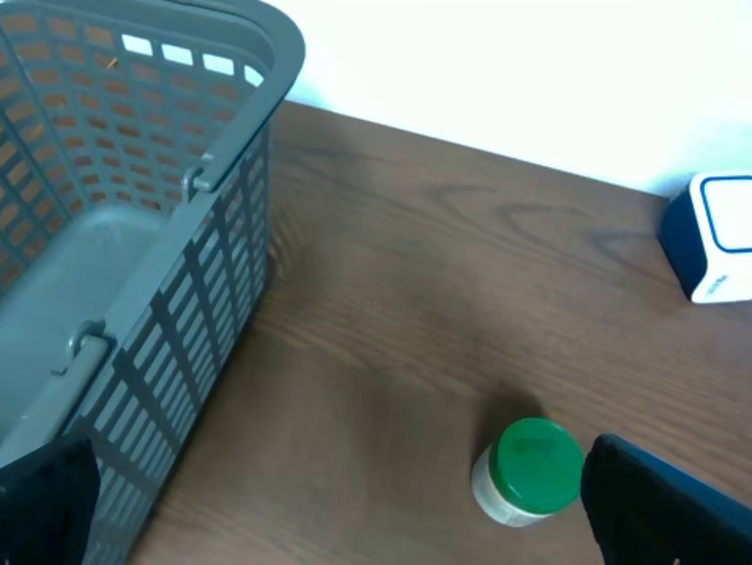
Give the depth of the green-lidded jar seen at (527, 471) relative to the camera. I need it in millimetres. approx. 371 mm
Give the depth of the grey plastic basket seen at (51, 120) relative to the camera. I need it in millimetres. approx. 462 mm
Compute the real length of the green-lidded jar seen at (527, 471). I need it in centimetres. approx. 9.3 cm
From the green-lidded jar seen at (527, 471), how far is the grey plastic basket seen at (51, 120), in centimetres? approx. 49.7 cm
